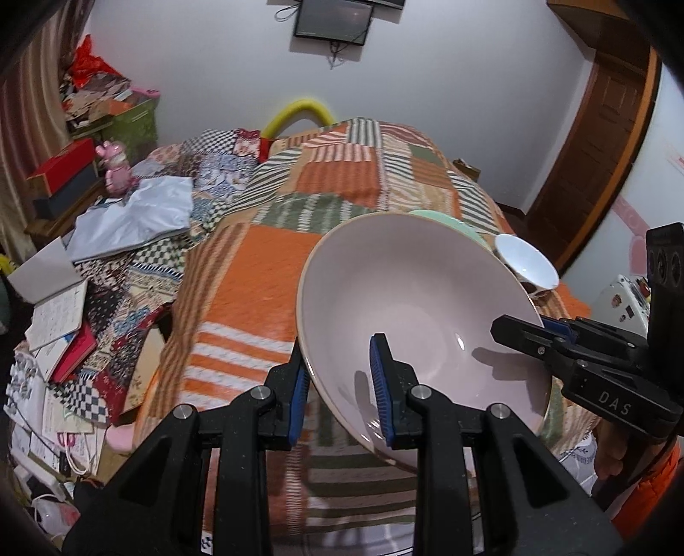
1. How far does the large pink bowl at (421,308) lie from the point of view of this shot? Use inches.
7.0 in
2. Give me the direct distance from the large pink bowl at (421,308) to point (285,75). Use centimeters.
160.9 cm
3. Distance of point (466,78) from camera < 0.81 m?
no
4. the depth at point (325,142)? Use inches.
26.6 in
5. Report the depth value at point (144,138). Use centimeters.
105.5 cm
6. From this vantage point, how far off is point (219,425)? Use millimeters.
64 mm
